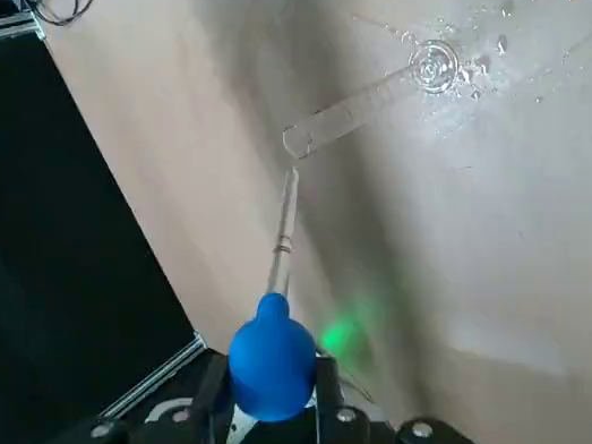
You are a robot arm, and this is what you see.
* **the pipette @ <276, 329> vs the spot at <83, 154> closest:** pipette @ <276, 329>
* **the spot at <492, 270> distance to camera (inches):** 23
* **the spot at <256, 374> vs the spot at <384, 198> closest:** spot at <256, 374>
* **farther item, the spot at <29, 240> vs the spot at <260, 35>:** spot at <29, 240>
* **the spot at <1, 231> depth from viewpoint (inches):** 49
